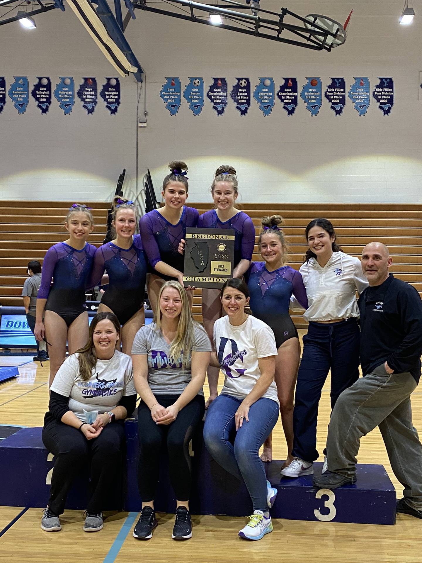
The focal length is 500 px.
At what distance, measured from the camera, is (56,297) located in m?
3.21

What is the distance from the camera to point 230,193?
3152mm

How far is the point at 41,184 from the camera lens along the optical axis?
1148cm

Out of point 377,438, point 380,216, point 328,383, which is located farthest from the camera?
point 380,216

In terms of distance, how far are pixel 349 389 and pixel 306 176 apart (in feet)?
29.6

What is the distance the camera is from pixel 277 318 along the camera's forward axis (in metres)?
2.96

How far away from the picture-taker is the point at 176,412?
2.67 meters

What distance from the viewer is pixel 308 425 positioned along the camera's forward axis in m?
2.79

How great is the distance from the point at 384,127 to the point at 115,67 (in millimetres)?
5909

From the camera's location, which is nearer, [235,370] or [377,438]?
[235,370]

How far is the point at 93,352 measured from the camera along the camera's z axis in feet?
9.39

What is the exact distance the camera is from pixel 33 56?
37.8 feet

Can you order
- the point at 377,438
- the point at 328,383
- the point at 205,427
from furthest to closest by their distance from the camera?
1. the point at 328,383
2. the point at 377,438
3. the point at 205,427

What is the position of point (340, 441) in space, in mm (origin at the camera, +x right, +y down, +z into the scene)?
(698, 862, 2697)

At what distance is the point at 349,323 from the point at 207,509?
51.7 inches

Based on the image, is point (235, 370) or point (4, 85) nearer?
point (235, 370)

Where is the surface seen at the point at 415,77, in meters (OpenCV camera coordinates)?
(4.48, -4.47, 10.99)

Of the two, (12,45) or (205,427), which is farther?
(12,45)

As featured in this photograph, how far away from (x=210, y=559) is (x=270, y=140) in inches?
394

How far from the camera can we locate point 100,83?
1140 centimetres

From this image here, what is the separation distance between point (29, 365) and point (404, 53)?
32.8 feet

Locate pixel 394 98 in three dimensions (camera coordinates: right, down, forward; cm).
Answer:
(403, -400, 1099)

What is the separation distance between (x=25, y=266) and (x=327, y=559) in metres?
9.75
